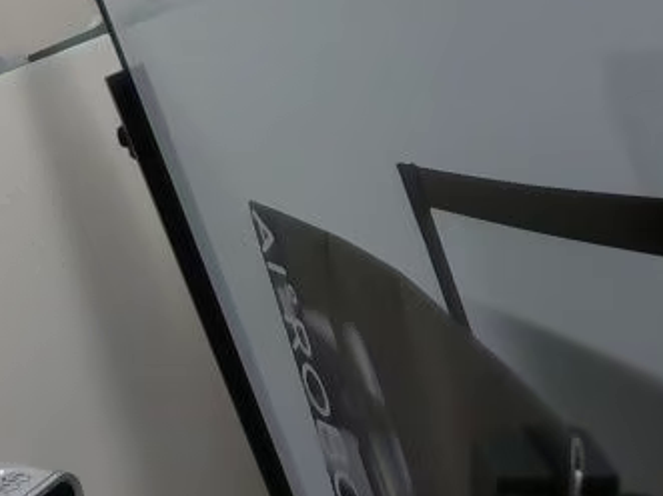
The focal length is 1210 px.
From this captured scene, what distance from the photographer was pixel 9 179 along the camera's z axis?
3.542 ft

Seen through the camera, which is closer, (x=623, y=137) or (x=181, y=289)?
(x=623, y=137)

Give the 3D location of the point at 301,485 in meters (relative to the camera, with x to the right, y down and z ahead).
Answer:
(-0.024, 0.188, 0.959)

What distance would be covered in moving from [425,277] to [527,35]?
0.164 m

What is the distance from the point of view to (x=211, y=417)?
1.140m

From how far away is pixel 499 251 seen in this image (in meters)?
0.401

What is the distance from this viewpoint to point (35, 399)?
110.6cm

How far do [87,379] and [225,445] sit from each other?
0.146m

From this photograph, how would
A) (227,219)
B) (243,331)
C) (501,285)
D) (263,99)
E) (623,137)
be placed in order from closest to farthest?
1. (623,137)
2. (501,285)
3. (263,99)
4. (227,219)
5. (243,331)

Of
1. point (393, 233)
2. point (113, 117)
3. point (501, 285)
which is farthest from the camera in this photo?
point (113, 117)

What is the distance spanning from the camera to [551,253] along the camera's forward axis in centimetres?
36.6

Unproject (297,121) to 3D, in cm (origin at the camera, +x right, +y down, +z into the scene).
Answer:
(-1.6, -5.8, 55.7)

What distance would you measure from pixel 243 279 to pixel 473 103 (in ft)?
1.543

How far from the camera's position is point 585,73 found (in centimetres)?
30.9

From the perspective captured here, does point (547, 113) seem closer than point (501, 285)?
Yes

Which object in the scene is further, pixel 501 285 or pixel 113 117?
pixel 113 117

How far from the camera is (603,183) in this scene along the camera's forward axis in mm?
322

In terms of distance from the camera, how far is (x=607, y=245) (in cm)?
33.3

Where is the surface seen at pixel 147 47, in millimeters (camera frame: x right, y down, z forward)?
(-123, -134, 803)

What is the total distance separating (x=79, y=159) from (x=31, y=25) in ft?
0.697

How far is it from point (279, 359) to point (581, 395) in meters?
0.474

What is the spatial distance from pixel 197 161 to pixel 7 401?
0.413 meters

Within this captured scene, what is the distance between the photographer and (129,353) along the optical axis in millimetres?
1118
